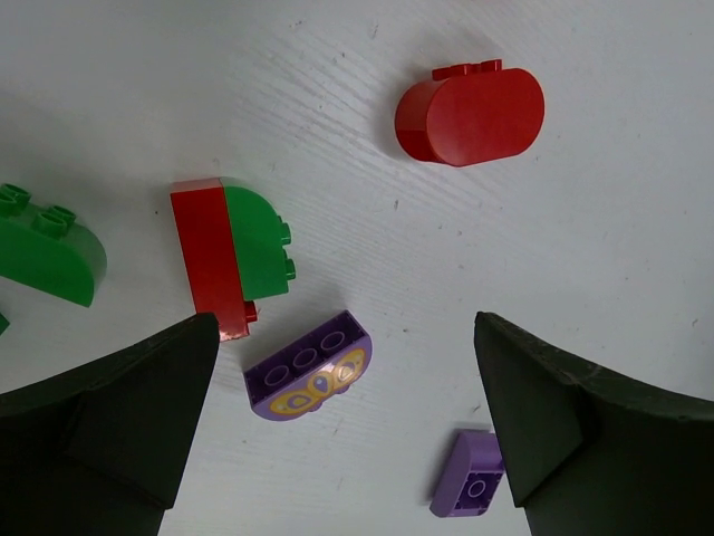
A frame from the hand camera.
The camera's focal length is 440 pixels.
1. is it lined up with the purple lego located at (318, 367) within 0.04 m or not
No
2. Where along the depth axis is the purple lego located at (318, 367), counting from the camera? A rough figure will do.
~0.20 m
